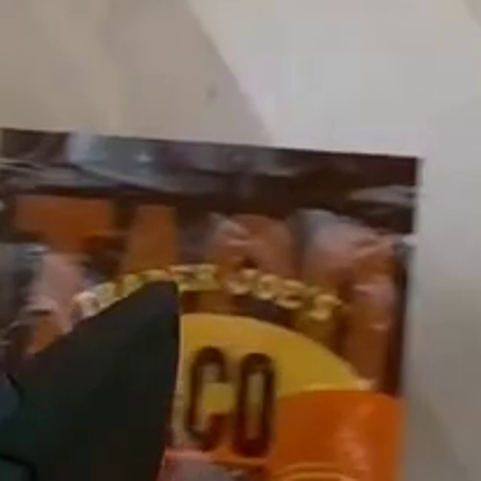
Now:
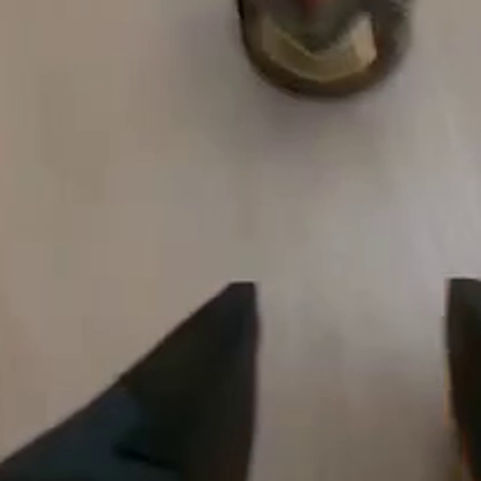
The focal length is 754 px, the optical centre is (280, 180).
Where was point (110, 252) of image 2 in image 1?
out of view
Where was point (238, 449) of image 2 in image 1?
on the gripper
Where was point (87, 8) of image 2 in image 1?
out of view
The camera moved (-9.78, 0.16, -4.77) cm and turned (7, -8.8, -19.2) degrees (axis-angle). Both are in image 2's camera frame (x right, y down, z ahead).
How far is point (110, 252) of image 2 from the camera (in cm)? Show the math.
Same point in image 1: out of view, so can't triangulate
Depth by eye ~ 20.5 cm
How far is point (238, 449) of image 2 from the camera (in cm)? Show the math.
Same point in image 1: it moves with the camera, so can't triangulate
Depth by eye ~ 8.6 cm
